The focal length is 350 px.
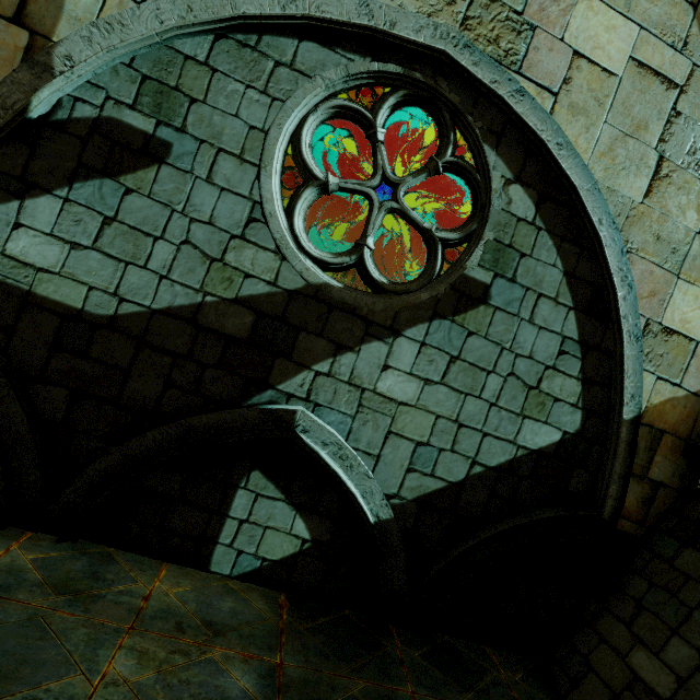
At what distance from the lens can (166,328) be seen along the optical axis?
158 inches

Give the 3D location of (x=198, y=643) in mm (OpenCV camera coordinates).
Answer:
(-1400, 2714, 3234)

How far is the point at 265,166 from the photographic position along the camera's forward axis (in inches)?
160

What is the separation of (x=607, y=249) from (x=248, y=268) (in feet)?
15.3

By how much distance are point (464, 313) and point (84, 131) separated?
4.79m

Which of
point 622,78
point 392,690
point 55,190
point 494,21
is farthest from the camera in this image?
point 622,78

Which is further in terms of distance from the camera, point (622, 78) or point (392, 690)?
point (622, 78)

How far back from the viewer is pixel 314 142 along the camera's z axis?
987 cm

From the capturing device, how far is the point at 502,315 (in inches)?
181

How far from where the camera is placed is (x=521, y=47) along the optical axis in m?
4.36

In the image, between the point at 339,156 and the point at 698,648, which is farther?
the point at 339,156

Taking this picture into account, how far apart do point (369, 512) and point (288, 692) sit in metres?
1.76

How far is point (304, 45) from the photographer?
405cm

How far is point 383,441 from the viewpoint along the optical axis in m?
4.46

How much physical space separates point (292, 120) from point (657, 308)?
17.8 ft

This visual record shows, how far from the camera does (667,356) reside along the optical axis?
16.1ft

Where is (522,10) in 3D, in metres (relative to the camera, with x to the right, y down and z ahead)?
(2.13, -4.21, 4.34)

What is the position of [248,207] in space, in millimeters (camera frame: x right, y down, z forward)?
(-1175, -1658, 4066)

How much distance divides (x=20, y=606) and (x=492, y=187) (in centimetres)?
646

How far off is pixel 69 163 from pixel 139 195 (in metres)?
0.75

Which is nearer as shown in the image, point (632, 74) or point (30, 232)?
point (30, 232)

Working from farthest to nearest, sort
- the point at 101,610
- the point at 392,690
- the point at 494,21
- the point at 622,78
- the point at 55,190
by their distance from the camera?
the point at 622,78
the point at 494,21
the point at 55,190
the point at 392,690
the point at 101,610

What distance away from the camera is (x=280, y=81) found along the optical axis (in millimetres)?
4043
